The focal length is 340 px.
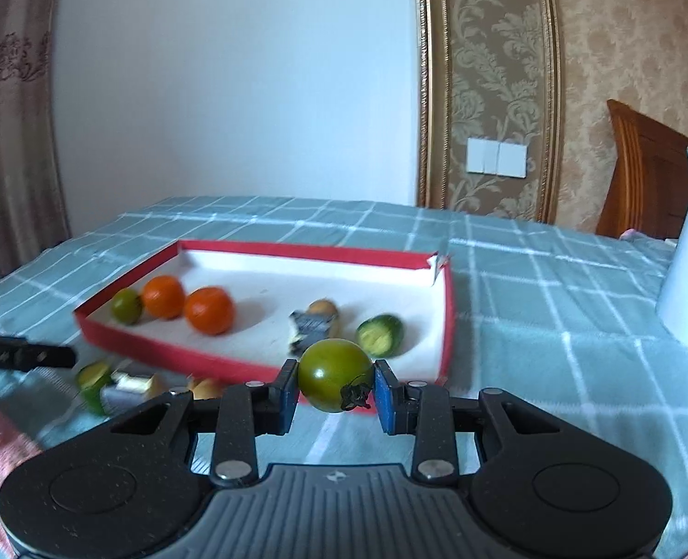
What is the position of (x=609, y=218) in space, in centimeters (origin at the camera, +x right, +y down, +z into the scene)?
(81.9, -19.2, 82.1)

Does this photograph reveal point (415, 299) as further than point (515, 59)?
No

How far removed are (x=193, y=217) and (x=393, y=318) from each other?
505 mm

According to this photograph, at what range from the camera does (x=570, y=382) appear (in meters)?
0.22

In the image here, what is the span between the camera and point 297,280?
36.0 centimetres

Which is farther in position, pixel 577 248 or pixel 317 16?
pixel 317 16

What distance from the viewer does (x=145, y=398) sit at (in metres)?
0.17

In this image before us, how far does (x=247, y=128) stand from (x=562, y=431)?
3.215ft

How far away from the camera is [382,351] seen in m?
0.24

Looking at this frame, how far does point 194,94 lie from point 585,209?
4.043 feet

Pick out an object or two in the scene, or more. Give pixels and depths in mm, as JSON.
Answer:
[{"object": "green tomato", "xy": [334, 374], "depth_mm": 116}]

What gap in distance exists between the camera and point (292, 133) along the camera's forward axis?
874mm

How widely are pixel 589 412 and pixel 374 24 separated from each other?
3.118 ft

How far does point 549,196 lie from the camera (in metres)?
0.83

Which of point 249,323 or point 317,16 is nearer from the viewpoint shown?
point 249,323

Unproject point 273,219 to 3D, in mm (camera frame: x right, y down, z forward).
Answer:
(-120, -102, 575)

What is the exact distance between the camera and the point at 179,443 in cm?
6.4

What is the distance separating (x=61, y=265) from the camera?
0.42 metres
